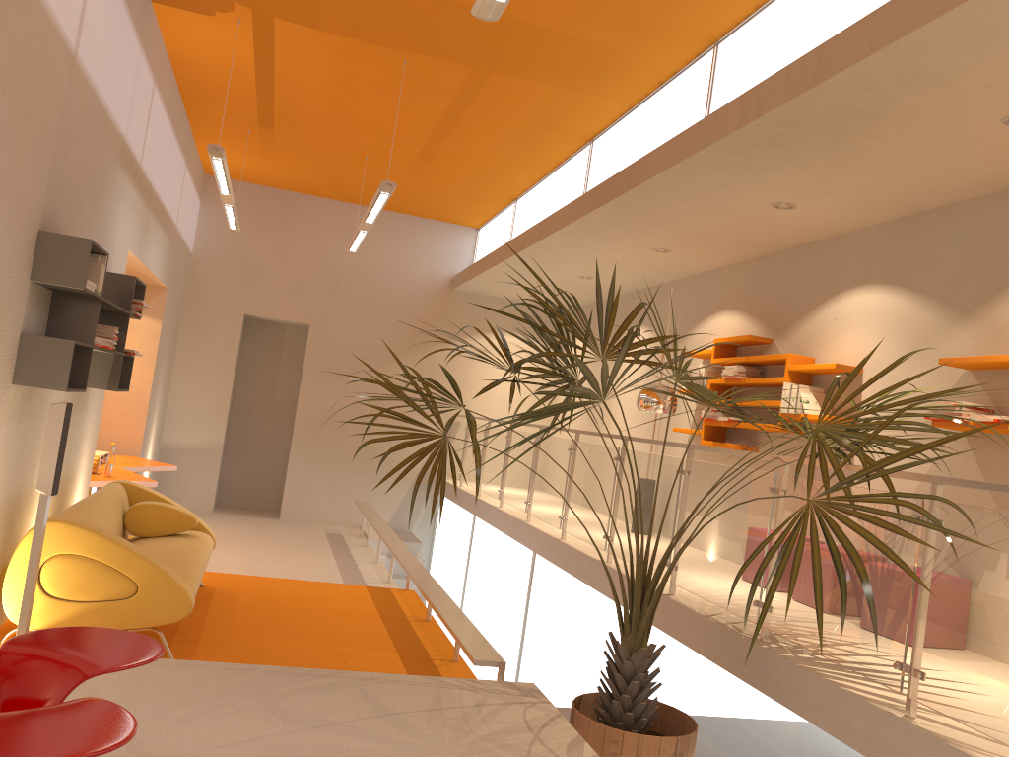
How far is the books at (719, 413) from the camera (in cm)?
746.1
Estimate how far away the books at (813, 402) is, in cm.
621.9
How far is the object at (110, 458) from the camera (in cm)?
727.1
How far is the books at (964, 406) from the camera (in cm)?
487.0
